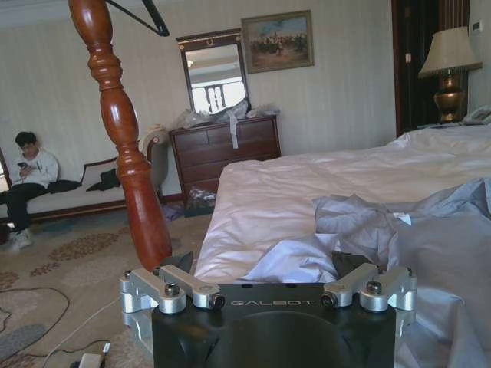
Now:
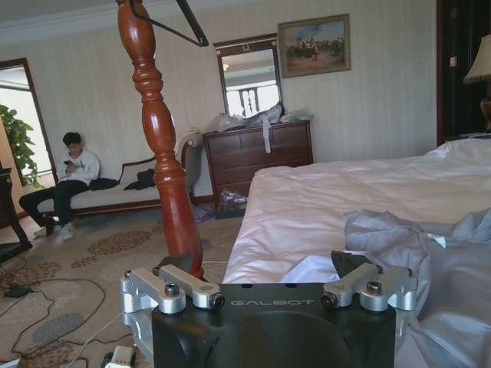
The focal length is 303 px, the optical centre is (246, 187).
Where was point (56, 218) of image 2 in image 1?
[11, 225]
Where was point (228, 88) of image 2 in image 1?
[193, 85]
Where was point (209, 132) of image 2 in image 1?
[175, 129]
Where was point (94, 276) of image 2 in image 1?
[57, 283]
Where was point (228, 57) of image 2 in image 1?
[192, 53]
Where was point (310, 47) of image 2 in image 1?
[274, 43]
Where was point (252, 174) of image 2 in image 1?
[220, 169]
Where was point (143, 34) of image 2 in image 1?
[97, 16]
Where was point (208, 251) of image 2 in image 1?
[178, 250]
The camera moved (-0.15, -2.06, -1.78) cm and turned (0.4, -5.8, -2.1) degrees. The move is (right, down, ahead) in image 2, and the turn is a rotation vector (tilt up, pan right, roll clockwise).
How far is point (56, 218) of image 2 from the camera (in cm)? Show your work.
Same point in image 1: (11, 225)
Lens distortion: small
Corrected for the turn = (11, 225) rotated by (-0.4, 5.8, 2.1) degrees = (55, 217)
Disparity in x = 55 - 56 = -1 px, too small to triangulate
Depth ~ 354.3 cm
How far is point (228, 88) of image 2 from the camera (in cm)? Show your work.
Same point in image 1: (193, 85)
Lens distortion: small
Corrected for the turn = (193, 85) rotated by (-0.4, 5.8, 2.1) degrees = (228, 87)
Disparity in y = 87 - 88 = -1 px, too small to triangulate
Depth ~ 366.4 cm
